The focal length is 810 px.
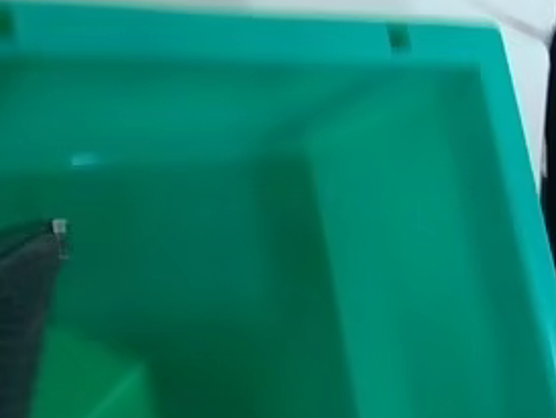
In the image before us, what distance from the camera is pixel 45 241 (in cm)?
9.9

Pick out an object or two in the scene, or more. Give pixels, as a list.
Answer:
- teal bin (176, 25)

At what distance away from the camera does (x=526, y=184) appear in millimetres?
217

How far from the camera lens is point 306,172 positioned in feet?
0.908

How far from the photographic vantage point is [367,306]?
0.865ft

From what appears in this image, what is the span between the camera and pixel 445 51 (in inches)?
8.37

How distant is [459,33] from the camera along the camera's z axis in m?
0.217
